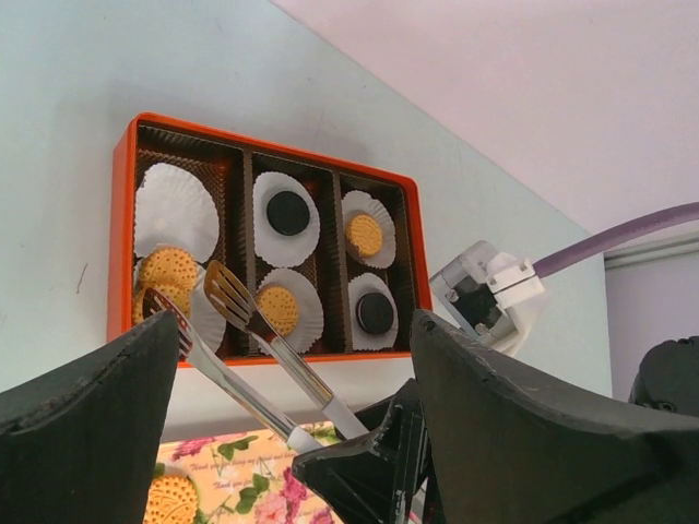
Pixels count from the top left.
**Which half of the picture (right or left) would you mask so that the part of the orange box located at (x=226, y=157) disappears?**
left

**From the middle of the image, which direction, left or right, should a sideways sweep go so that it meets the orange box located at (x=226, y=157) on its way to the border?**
left

